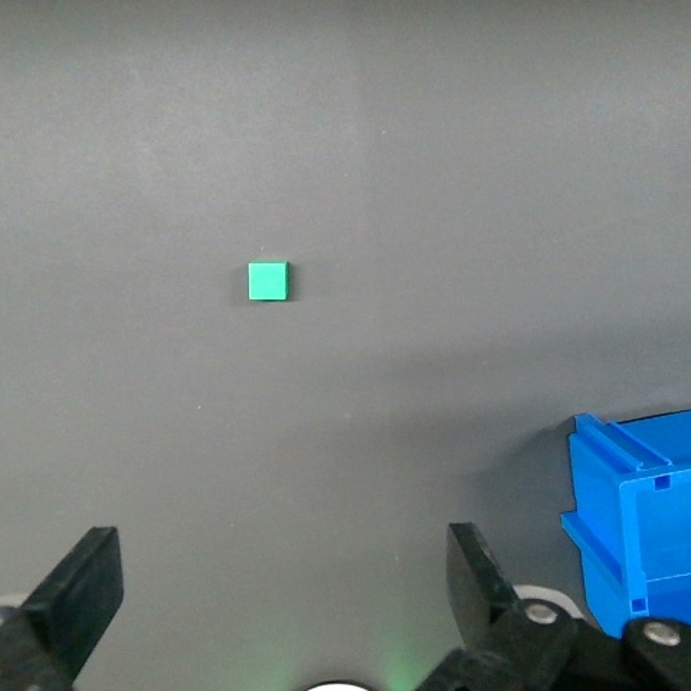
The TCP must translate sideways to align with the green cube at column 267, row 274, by 0.04 m to the left.
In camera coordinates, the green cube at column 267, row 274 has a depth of 0.54 m.
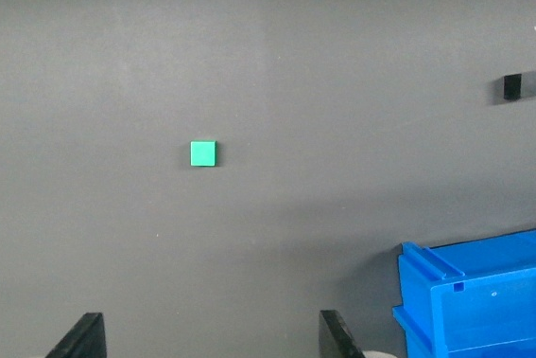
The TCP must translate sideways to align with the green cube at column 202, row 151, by 0.04 m to the left.
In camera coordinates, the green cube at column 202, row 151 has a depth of 0.55 m.
